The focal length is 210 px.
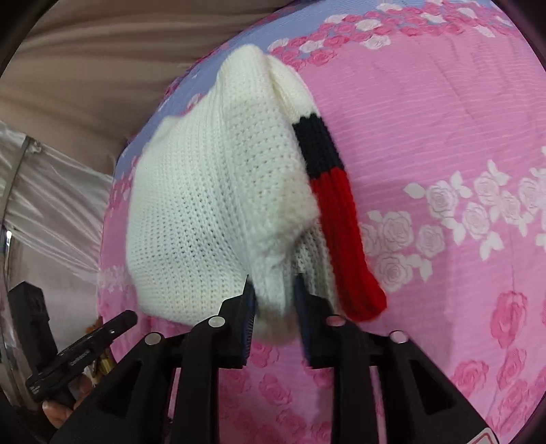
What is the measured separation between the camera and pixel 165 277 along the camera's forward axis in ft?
0.510

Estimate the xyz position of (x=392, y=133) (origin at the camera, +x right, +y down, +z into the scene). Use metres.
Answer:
(0.086, -0.069, 0.122)

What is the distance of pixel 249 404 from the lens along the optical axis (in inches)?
5.56

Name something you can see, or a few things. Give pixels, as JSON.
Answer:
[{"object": "bed", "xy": [444, 120]}]

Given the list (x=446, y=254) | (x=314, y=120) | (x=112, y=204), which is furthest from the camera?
(x=112, y=204)

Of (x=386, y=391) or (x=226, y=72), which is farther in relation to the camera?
(x=226, y=72)

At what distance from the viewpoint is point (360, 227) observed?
0.416 feet

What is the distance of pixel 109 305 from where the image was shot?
391 mm

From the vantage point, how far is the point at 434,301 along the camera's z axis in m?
0.091

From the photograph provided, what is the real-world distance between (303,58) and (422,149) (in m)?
0.180

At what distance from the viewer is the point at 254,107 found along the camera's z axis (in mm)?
121

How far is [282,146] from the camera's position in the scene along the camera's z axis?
113 millimetres

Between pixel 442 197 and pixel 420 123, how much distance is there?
59 mm

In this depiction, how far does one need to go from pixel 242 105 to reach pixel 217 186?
59 millimetres

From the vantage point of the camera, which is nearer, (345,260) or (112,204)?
(345,260)

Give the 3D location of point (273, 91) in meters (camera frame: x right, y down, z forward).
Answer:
(0.000, -0.100, 0.128)

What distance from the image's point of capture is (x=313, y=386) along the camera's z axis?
0.390 feet

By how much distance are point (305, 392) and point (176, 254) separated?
14.3 centimetres
